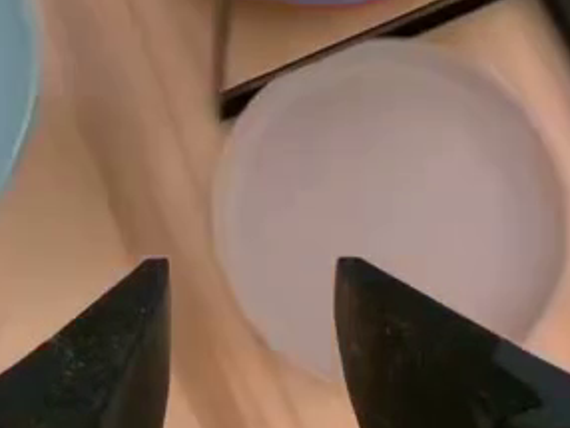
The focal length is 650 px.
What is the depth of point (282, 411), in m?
0.338
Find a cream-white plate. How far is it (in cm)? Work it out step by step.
Pixel: (391, 198)
Edges: (213, 238), (555, 168)
Size in the image = sqrt((555 - 213)^2 + (238 - 168)^2) = 349 px
Physical size: about 19.1 cm
Distance from the camera = focal length * physical size / size in the image = 650 * 19.1 / 349 = 35.6 cm
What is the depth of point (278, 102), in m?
0.358
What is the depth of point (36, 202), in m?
0.356
